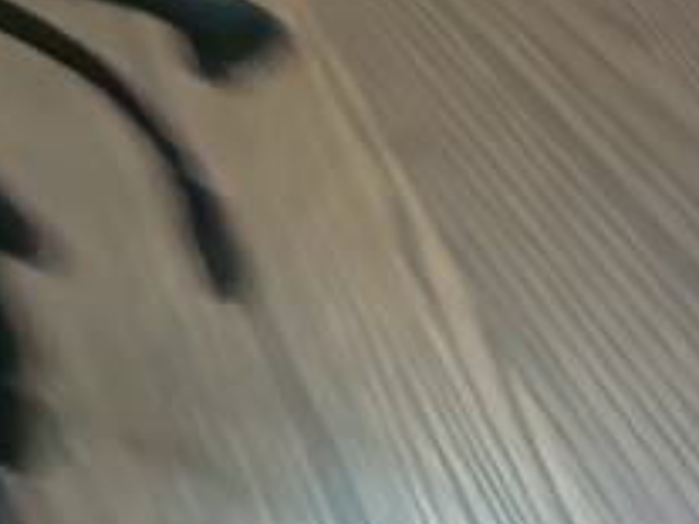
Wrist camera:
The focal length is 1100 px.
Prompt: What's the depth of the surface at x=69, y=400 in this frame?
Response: 16.2 inches

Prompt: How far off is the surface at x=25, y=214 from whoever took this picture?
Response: 17.5 inches

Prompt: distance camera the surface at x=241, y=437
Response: 16.1 inches

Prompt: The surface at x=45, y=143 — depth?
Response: 18.0 inches

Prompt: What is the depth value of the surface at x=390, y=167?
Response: 18.1 inches

